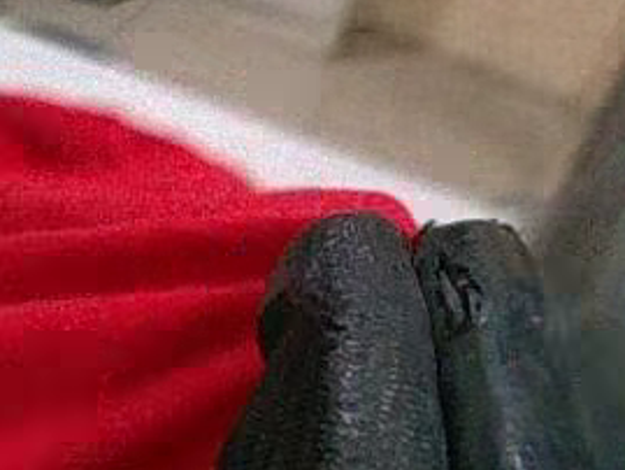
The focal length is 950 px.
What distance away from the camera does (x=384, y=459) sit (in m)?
0.060

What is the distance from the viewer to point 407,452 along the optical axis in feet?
0.200

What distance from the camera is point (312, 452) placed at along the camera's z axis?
6.0cm

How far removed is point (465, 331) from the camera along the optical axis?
0.238ft

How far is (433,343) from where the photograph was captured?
7.3 cm

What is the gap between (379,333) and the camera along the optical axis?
0.069m

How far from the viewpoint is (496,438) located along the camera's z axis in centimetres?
6.3
